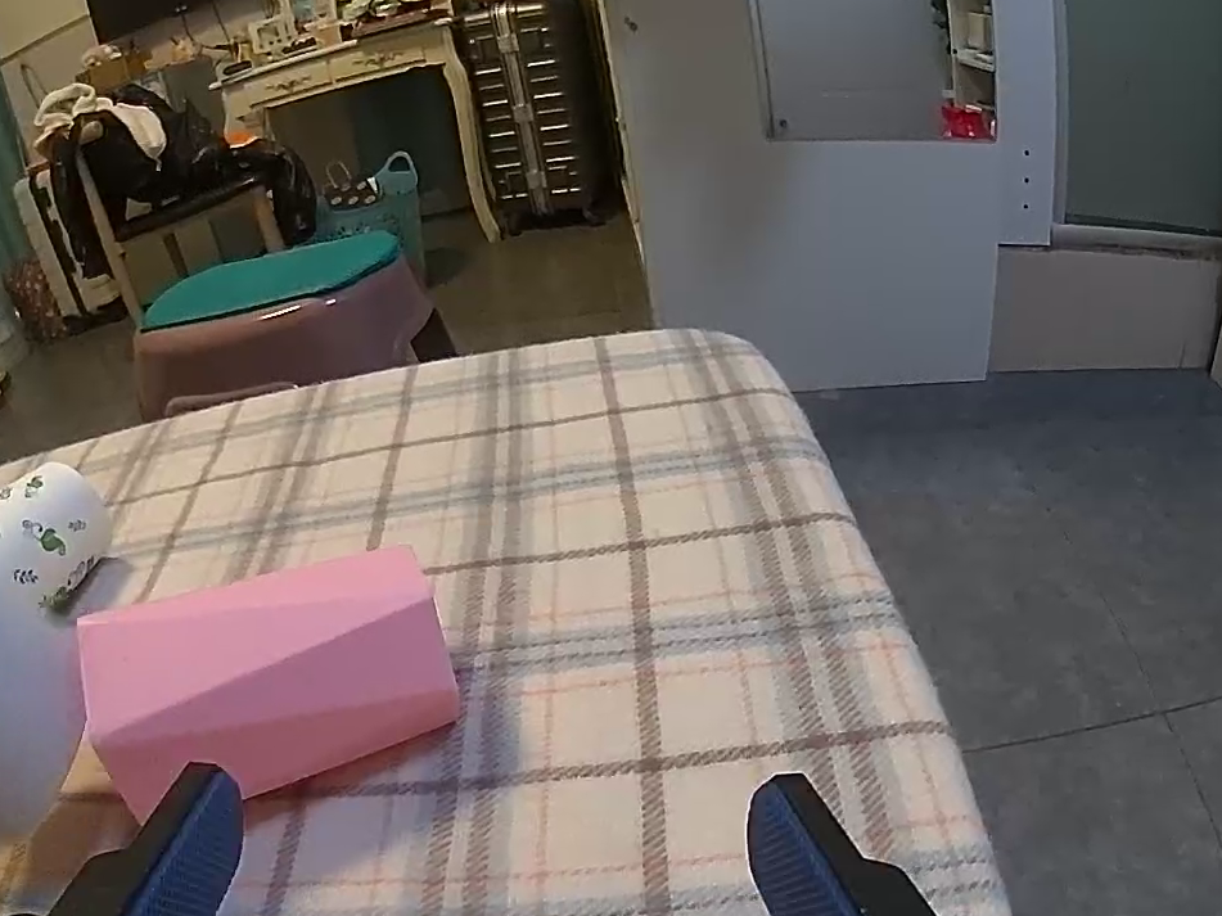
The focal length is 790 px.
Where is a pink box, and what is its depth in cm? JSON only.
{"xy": [288, 675], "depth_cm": 19.1}
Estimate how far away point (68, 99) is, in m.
1.503
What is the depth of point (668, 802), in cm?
19.4
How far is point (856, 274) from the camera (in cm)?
112.0
